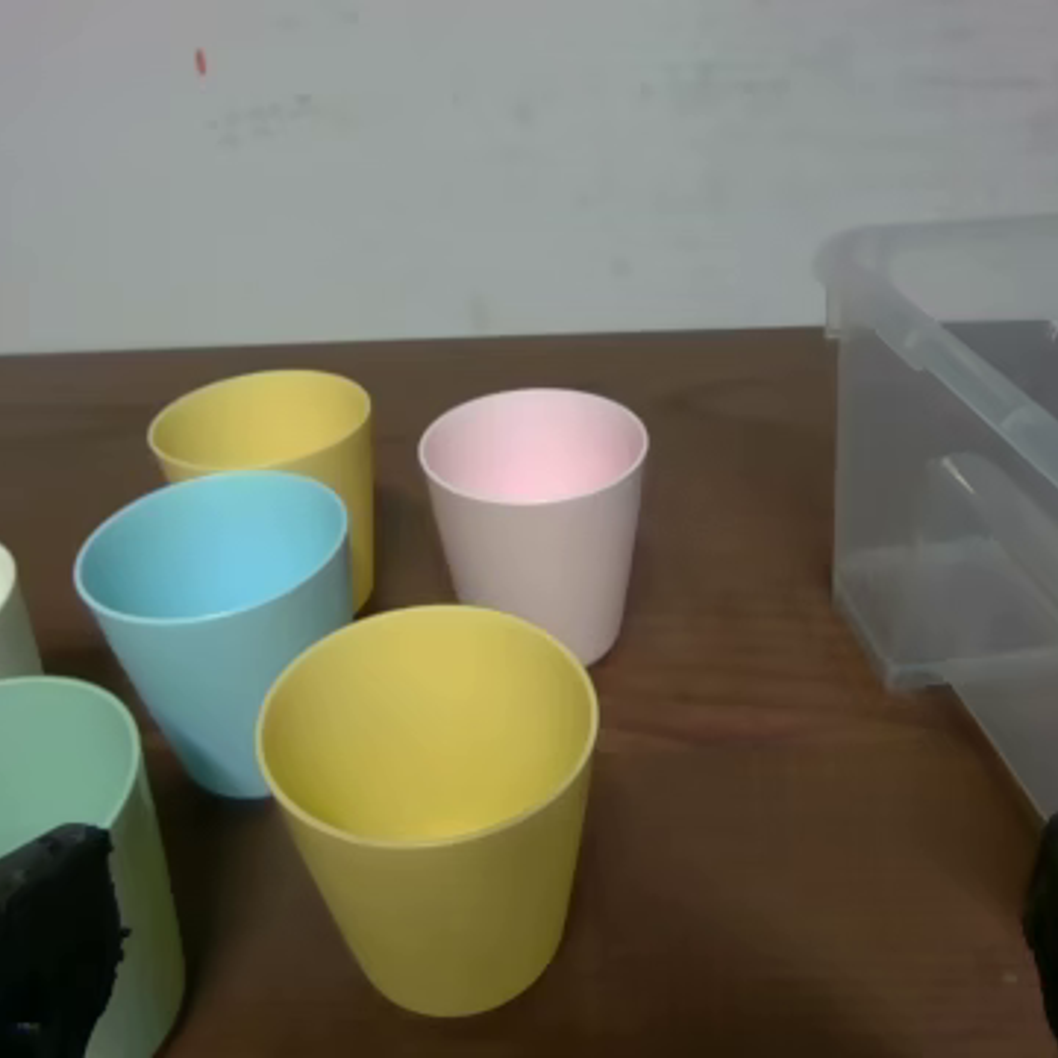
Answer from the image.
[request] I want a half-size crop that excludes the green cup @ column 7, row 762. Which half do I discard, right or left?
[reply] left
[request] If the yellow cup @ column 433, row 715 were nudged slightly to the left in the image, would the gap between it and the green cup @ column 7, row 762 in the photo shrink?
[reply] yes
